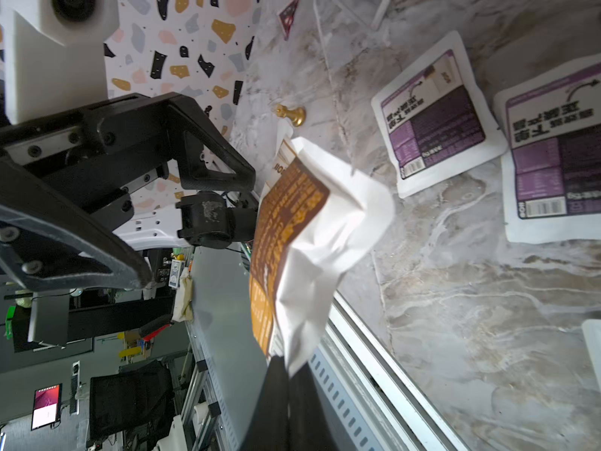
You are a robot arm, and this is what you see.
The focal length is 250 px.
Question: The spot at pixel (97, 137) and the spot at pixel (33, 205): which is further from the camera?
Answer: The spot at pixel (97, 137)

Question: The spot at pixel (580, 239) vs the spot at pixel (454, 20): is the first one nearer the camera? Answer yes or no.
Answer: Yes

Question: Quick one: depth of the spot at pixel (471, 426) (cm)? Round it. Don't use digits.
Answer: Twenty-three centimetres

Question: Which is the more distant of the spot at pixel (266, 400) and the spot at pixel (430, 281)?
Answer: The spot at pixel (430, 281)

